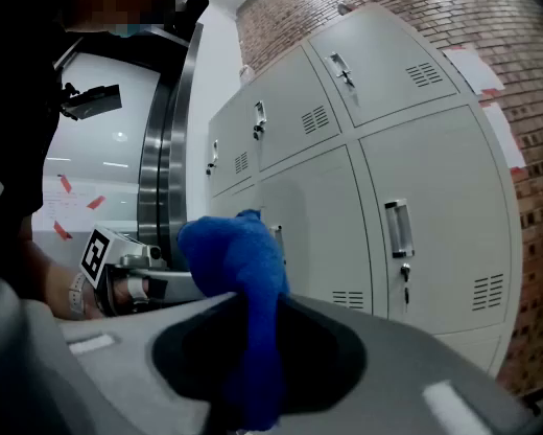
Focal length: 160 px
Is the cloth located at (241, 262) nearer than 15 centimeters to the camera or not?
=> yes
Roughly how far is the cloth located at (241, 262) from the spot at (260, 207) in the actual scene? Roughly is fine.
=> 38 centimeters
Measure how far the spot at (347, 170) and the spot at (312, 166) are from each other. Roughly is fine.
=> 8 centimeters
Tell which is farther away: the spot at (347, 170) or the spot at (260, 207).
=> the spot at (260, 207)
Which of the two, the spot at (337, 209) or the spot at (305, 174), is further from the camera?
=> the spot at (305, 174)
